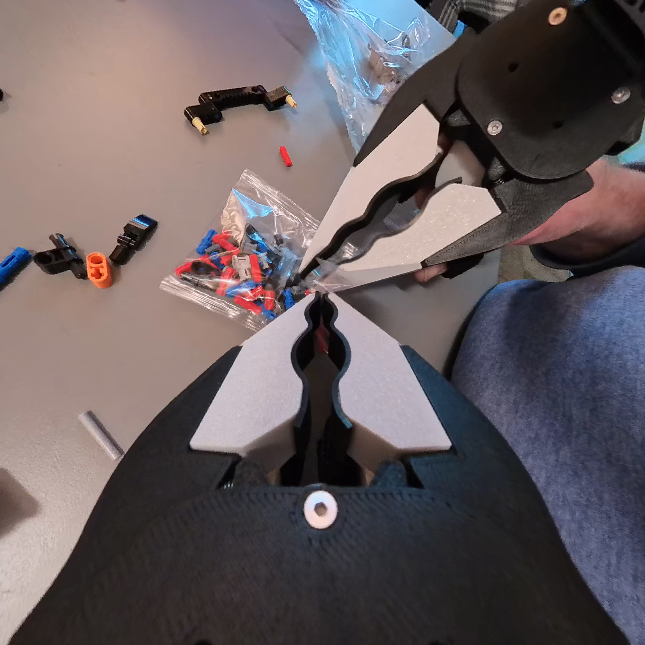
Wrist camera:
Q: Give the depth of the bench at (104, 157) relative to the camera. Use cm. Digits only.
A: 15.2
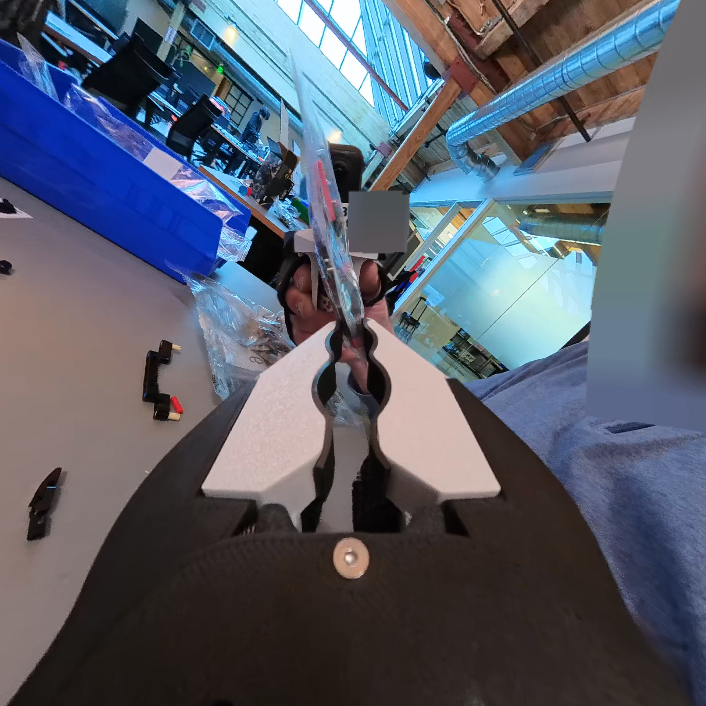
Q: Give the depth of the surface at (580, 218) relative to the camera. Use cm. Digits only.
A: 332.2
